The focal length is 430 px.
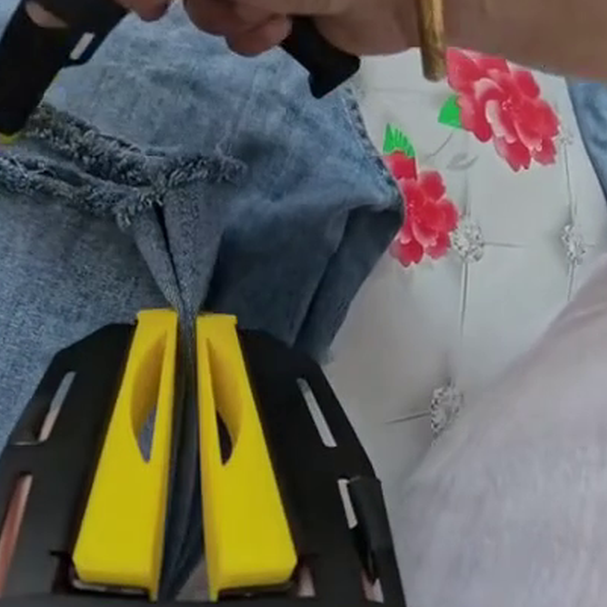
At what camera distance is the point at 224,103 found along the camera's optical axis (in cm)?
27.6

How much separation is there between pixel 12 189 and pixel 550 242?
0.472 meters

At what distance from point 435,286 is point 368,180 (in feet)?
0.362

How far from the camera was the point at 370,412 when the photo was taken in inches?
12.45

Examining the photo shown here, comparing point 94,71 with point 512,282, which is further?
point 512,282

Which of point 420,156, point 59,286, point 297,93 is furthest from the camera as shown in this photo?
point 420,156

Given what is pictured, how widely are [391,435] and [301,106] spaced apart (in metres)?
0.250

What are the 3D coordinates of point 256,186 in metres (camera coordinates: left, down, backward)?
(0.029, -0.076, -0.272)

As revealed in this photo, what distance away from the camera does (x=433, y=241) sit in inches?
13.97

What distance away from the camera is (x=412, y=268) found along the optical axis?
34.4 cm

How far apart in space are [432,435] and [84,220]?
30.2 centimetres

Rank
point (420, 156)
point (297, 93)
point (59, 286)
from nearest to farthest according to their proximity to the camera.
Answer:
1. point (59, 286)
2. point (297, 93)
3. point (420, 156)

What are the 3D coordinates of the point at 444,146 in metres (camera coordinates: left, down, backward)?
(-0.133, -0.141, -0.373)

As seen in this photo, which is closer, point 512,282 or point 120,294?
point 120,294

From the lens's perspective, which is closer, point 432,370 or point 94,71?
point 94,71

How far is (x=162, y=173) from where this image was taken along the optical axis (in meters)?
0.242

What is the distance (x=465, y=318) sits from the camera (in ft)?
1.170

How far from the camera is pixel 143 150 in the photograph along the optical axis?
0.247m

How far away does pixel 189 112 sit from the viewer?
0.882 ft

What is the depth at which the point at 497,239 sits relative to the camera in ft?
1.244

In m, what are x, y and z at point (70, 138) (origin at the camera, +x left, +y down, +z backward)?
(0.144, -0.109, -0.233)

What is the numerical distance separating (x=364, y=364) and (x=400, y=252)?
94 mm

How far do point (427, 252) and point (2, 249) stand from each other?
31.8cm
